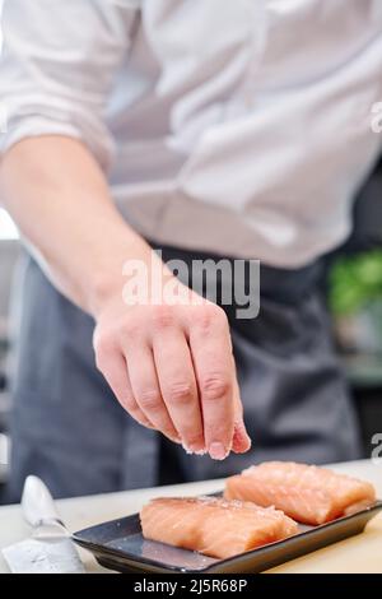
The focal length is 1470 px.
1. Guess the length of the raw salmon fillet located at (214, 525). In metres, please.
0.123
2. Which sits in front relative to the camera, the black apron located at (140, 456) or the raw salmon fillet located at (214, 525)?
raw salmon fillet
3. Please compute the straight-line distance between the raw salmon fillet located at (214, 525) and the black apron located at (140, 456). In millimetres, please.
521
